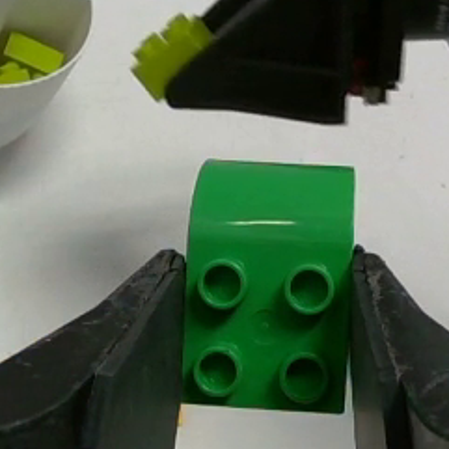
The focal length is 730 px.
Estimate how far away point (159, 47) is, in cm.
31.7
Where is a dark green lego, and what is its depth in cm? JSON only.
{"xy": [269, 289], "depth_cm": 13.6}
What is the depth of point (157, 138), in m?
0.523
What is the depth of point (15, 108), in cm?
38.0
